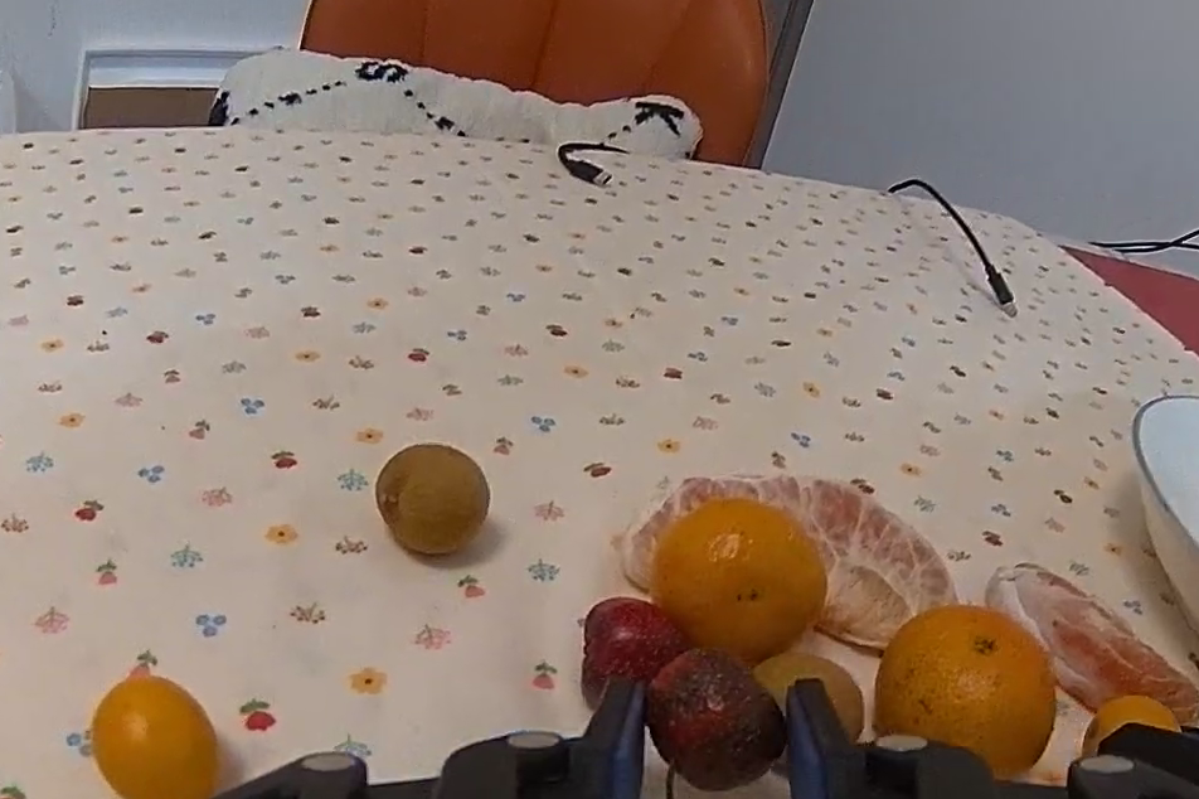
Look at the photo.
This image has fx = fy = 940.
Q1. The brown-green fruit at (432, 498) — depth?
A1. 8 in.

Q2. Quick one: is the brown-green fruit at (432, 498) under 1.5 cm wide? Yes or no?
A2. No.

